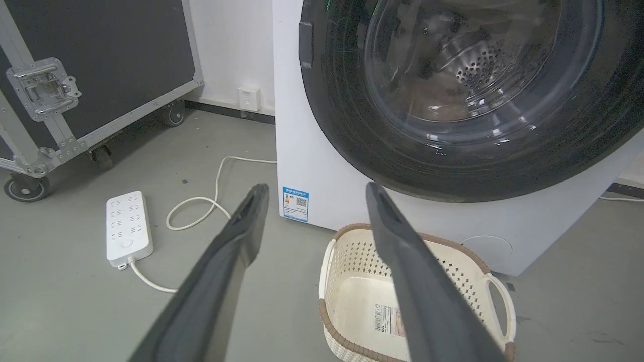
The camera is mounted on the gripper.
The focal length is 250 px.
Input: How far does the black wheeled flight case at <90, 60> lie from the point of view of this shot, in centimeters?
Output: 65.8 cm.
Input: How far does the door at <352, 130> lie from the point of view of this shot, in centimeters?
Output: 43.8 cm.
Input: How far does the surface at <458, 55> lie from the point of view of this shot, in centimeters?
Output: 39.1 cm.
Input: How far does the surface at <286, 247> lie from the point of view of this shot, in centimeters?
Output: 64.3 cm.
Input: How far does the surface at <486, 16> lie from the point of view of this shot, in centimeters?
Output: 34.6 cm.
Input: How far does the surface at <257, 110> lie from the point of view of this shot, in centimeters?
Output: 115.1 cm.
